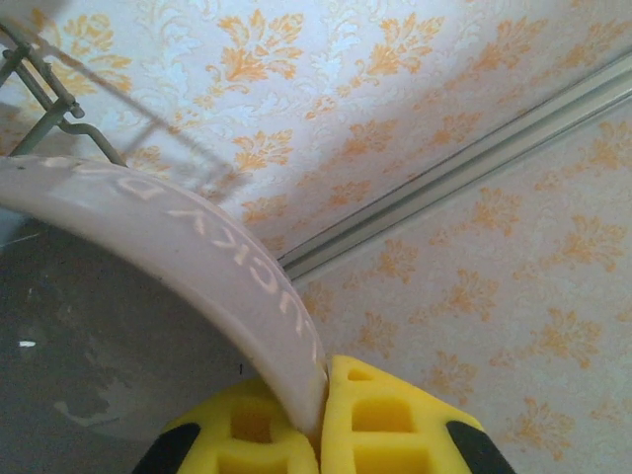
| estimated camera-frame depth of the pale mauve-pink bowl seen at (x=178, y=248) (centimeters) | 6 |
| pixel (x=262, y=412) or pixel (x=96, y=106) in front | pixel (x=262, y=412) |
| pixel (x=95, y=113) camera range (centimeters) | 21 |
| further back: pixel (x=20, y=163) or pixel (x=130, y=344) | pixel (x=130, y=344) |
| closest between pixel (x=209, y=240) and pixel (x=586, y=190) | pixel (x=209, y=240) |
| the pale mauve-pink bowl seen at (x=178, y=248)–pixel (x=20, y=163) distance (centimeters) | 3 |
